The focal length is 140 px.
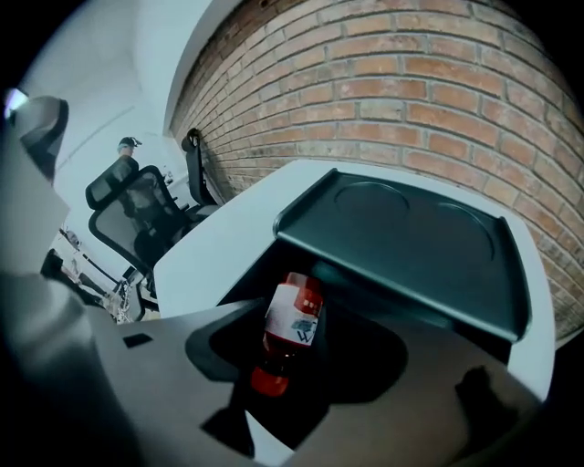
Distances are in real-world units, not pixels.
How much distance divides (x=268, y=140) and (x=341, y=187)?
553 millimetres

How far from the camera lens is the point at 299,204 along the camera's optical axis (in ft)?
0.488

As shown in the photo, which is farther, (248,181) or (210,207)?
(248,181)

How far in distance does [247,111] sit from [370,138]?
0.543 meters

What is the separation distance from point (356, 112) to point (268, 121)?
35.8 cm

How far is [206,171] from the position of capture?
54.55 inches

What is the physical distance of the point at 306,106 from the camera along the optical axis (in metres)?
0.350

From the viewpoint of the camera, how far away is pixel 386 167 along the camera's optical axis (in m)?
0.337

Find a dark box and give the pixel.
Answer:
(410, 245)

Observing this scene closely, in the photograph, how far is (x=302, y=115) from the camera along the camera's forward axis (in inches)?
14.98

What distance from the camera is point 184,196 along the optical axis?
1521 mm

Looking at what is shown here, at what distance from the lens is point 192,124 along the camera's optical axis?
872mm

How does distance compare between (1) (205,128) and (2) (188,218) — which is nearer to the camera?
(2) (188,218)

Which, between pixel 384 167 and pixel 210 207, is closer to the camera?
pixel 384 167

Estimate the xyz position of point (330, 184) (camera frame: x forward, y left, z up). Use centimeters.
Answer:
(17.3, -4.8, 6.4)

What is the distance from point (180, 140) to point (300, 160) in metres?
2.120

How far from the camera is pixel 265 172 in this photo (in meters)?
0.725

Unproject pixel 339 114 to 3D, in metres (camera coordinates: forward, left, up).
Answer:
(0.314, -0.130, 0.341)

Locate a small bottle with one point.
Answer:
(294, 315)
